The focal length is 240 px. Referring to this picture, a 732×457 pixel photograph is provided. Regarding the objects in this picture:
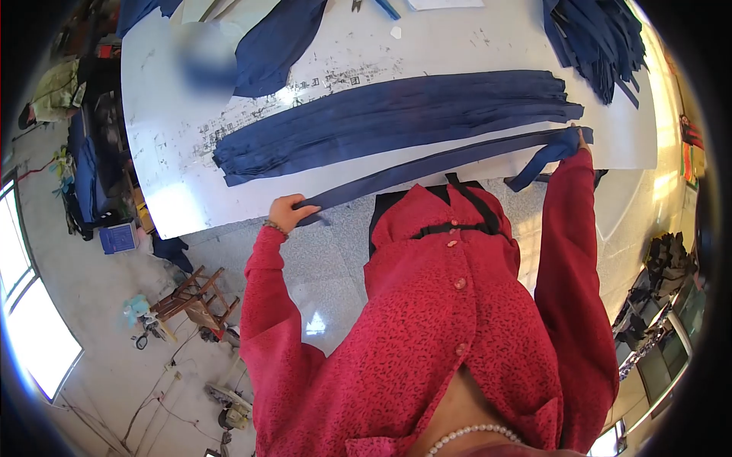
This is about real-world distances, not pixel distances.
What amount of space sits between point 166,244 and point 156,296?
0.64m

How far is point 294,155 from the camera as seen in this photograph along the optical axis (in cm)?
58.3

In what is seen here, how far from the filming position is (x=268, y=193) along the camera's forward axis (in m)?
0.67

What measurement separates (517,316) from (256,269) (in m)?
0.41

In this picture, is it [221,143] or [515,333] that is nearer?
[515,333]

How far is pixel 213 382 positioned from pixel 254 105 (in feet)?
9.93

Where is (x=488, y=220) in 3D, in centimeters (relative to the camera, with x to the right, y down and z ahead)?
(25.2, -1.8, 39.6)

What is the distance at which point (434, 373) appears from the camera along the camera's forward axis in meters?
0.16

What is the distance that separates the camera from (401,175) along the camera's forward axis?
0.46m

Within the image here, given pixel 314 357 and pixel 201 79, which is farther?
pixel 201 79

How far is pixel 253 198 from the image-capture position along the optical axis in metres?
0.68

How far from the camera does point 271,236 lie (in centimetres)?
42.9

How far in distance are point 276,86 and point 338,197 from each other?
371mm

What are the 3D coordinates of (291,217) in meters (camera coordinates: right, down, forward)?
(-0.129, -0.023, 0.457)

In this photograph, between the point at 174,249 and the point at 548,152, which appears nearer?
the point at 548,152

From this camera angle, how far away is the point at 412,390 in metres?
0.15

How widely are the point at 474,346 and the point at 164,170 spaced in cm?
108.6

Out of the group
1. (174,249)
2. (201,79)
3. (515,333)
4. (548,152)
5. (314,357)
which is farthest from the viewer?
(174,249)

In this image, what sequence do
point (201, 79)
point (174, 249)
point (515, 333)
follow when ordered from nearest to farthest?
point (515, 333) < point (201, 79) < point (174, 249)

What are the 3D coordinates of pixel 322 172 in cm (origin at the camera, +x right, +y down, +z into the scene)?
(-9.3, -15.7, 63.6)

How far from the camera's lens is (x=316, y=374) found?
0.23 meters

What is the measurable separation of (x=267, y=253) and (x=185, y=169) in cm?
59.3

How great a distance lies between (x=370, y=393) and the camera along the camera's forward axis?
0.16 m
